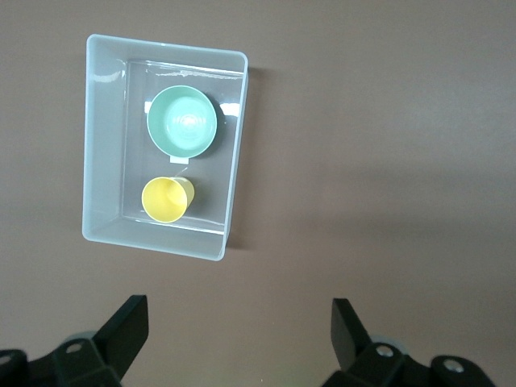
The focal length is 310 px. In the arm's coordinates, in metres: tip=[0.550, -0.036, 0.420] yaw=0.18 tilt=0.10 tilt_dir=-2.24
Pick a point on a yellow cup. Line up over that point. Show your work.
Yellow cup: pixel (167, 197)
Where the gripper would land: (271, 195)
Error right in the picture ≈ -0.183 m
Error up in the picture ≈ 0.006 m
Picture right, in the arm's axes = (cos(yaw), sin(yaw)) = (cos(0.18), sin(0.18)) = (0.984, 0.179)
Picture up, in the arm's axes = (-sin(yaw), cos(yaw)) = (-0.179, 0.984)
Move = error right · picture right + error up · picture up = -0.183 · (0.984, 0.179) + 0.006 · (-0.179, 0.984) = (-0.181, -0.027) m
Target = tip + move = (0.550, -0.036) + (-0.181, -0.027) = (0.369, -0.063) m
Length of the move = √((-0.181)² + (-0.027)²) = 0.183 m
Lined up to begin with (within 0.02 m)? 0.183 ≥ 0.02, so no
